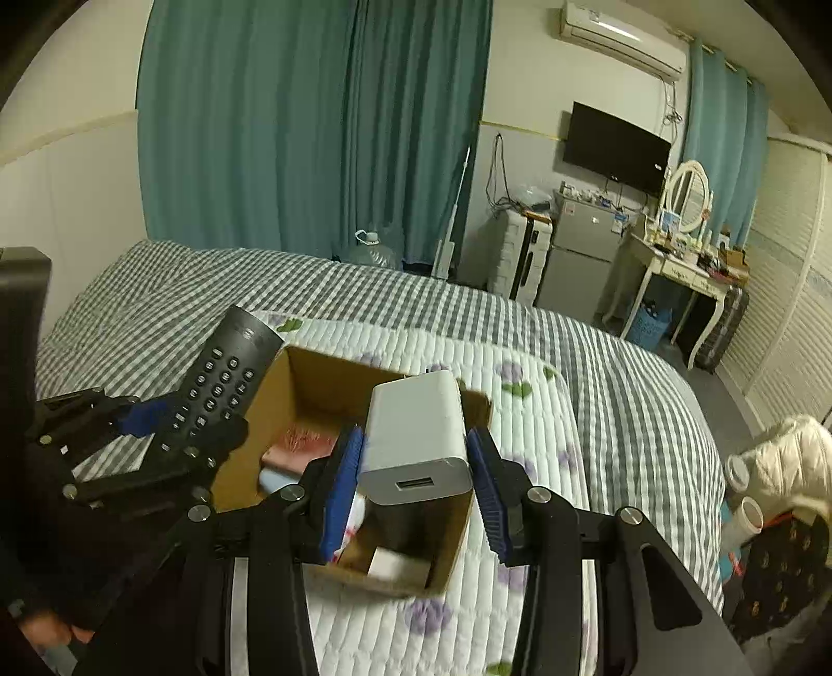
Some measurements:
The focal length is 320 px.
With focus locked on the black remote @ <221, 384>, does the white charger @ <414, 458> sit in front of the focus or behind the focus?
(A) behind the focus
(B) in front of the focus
B
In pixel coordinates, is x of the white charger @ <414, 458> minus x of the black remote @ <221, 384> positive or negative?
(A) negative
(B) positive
B
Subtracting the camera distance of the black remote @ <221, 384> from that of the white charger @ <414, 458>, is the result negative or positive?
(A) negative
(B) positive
A
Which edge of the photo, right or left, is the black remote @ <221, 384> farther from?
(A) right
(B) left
A
